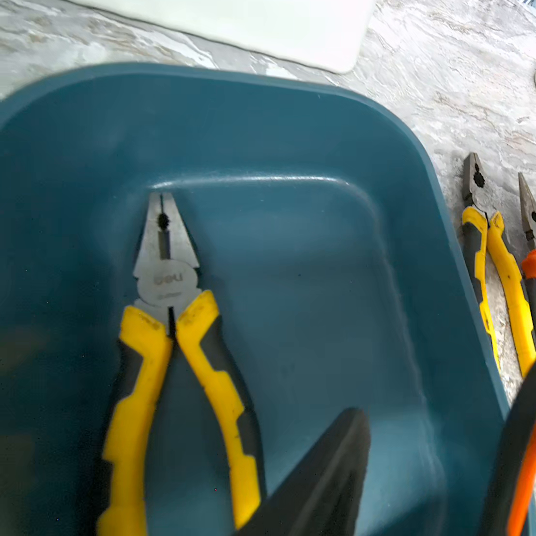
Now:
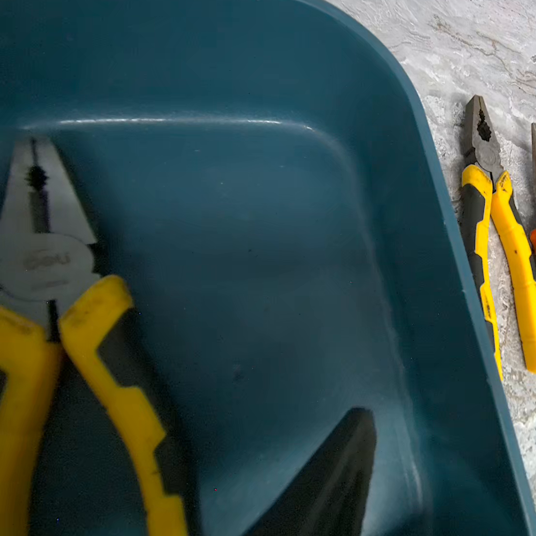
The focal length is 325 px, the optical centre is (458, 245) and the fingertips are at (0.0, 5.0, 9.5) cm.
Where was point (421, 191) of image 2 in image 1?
[431, 229]
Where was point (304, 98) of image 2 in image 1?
[341, 160]
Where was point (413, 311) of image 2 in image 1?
[427, 322]
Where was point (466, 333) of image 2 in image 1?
[472, 341]
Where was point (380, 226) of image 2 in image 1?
[398, 256]
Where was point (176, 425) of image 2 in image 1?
[250, 403]
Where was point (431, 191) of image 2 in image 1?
[441, 229]
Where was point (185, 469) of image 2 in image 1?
[256, 436]
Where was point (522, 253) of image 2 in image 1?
[514, 278]
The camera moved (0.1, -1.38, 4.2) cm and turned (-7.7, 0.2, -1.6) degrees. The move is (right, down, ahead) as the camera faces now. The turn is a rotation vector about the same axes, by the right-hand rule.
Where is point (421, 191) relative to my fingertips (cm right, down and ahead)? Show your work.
Match in image 1: (431, 229)
Lens distortion: small
Without the rotation = (431, 229) rotated by (7.7, -0.2, 1.6) degrees = (430, 184)
Disparity in x = 430 - 421 = 9 px, too small to triangulate
Depth by eye ≈ 13.4 cm
Right of the camera = (x - centre x) × depth / focal length = (421 - 458) × 13.4 / 325 = -1.5 cm
Down from the camera = (y - centre y) × depth / focal length = (191 - 245) × 13.4 / 325 = -2.2 cm
Offset = (right, down, depth) - fingertips = (-1.5, -2.2, 13.4) - (0.0, 5.0, 9.5) = (-1.5, -7.2, 3.9) cm
Between the fingers? no
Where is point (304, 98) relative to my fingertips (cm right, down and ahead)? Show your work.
Match in image 1: (341, 160)
Lens distortion: small
Without the rotation = (341, 160) rotated by (7.7, -0.2, 1.6) degrees = (337, 108)
Disparity in x = 337 - 304 = 33 px
Pixels from centre = 337 - 458 = -121 px
Depth = (focal length × move right - pixels from centre × move ahead) / disparity = (325 × 0.1 - (-121) × 4.2) / 33 = (32.5 - (-508.2)) / 33 = 540.7 / 33 = 16.4 cm
Right of the camera ≈ -7.8 cm
Down from the camera ≈ -6.9 cm
Offset = (right, down, depth) - fingertips = (-7.8, -6.9, 16.4) - (0.0, 5.0, 9.5) = (-7.8, -11.9, 6.9) cm
Between the fingers? no
